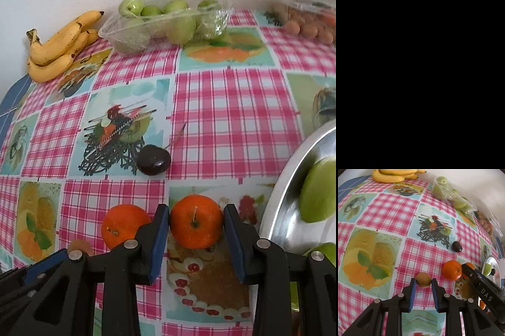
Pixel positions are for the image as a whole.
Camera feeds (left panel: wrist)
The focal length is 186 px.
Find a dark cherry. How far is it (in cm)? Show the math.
Pixel: (154, 160)
Edge pixels: (137, 155), (169, 166)
Apparent span = √((169 - 137)² + (166 - 155)²) = 34 px
Physical span ≈ 2.9 cm
Depth = focal length · physical span / apparent span = 186 · 2.9 / 34 = 15.9 cm
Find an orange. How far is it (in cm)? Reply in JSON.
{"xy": [196, 226], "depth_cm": 11.3}
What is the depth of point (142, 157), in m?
0.148
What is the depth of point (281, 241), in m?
0.120
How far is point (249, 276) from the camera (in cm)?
6.4
